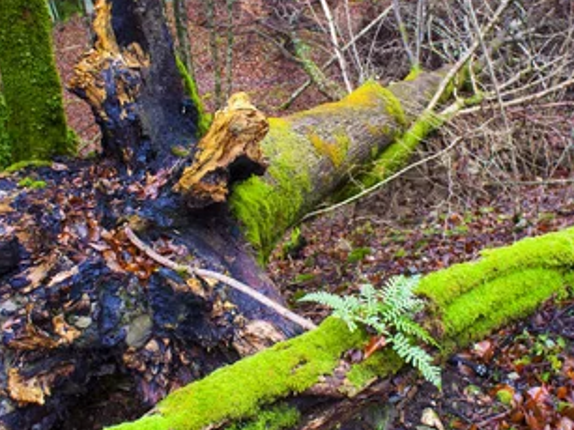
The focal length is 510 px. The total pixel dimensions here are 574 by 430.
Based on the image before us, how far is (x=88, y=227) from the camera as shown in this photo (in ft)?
12.2

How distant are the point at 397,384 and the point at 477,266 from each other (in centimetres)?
98

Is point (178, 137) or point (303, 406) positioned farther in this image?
point (178, 137)

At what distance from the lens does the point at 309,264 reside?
246 inches

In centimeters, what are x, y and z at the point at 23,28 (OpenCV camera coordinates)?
(-215, -153, 410)

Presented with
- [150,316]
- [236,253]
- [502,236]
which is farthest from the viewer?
[502,236]

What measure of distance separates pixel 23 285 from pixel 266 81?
31.1 feet

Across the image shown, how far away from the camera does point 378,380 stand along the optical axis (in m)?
2.75

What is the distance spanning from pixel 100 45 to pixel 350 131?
270 centimetres

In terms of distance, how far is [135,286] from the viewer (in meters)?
3.33

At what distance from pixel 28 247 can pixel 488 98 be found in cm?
606

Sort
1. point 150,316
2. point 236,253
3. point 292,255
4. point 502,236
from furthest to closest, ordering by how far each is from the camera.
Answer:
point 292,255 → point 502,236 → point 236,253 → point 150,316

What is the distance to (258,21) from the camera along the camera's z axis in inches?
504

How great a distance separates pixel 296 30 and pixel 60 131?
8229 mm

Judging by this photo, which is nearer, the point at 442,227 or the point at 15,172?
the point at 15,172

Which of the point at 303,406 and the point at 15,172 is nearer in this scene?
the point at 303,406

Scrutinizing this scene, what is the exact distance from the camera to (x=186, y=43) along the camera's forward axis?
7.50 m

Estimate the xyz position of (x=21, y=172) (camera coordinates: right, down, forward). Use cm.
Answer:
(-209, -35, 413)

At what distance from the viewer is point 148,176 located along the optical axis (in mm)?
4056

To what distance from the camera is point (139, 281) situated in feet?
11.0

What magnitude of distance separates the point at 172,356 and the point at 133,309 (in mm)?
372

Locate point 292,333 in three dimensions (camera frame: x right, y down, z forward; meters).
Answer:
(0.04, 0.74, 3.40)

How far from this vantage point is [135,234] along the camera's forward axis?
12.0ft
